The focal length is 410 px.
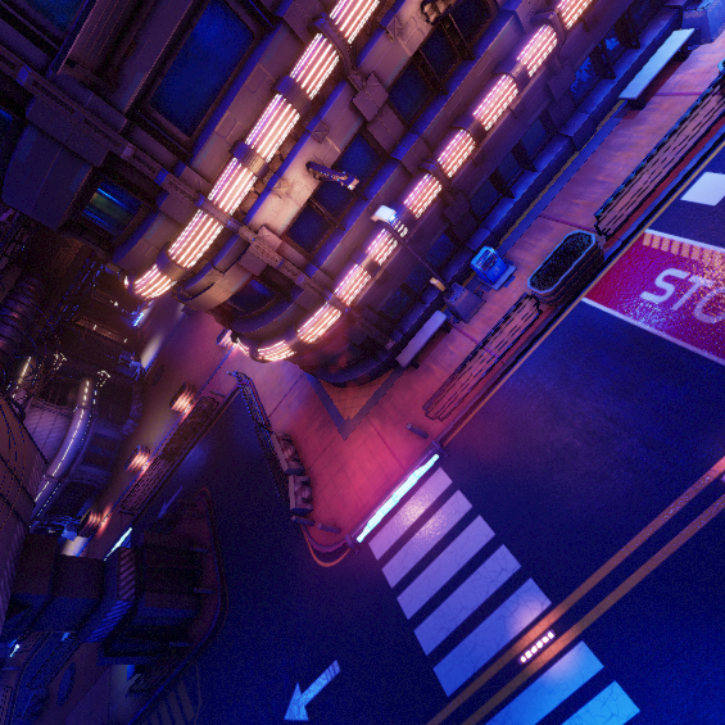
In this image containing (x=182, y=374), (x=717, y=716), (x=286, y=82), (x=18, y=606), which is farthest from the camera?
(x=182, y=374)

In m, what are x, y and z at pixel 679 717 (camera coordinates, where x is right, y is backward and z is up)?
(6.07, -7.97, -6.84)

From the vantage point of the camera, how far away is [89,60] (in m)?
7.94

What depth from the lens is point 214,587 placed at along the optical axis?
18.6 m

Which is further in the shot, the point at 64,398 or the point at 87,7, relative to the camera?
the point at 64,398

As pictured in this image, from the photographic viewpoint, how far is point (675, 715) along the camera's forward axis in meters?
8.01

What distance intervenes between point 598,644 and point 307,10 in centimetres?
1614

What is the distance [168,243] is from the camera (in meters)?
11.3

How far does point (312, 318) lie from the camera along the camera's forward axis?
13791 millimetres

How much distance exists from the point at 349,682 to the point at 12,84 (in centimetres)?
1794

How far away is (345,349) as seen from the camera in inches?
622

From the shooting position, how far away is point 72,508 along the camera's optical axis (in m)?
34.3

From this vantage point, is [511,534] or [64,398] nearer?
[511,534]

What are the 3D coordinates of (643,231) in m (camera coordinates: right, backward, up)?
(8.40, -12.80, 3.91)

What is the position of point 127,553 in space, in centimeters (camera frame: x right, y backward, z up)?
(-1121, -1886, -911)

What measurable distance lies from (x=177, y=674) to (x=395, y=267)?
20138mm

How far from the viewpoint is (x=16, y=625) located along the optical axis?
1513 cm

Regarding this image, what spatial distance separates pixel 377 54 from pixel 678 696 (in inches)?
636

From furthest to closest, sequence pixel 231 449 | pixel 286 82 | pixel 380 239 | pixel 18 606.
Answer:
pixel 231 449 → pixel 18 606 → pixel 380 239 → pixel 286 82

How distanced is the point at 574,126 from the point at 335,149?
30.1 ft

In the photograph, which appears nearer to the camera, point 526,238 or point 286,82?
point 286,82

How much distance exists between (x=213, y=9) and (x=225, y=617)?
21237mm

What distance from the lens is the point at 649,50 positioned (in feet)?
48.8
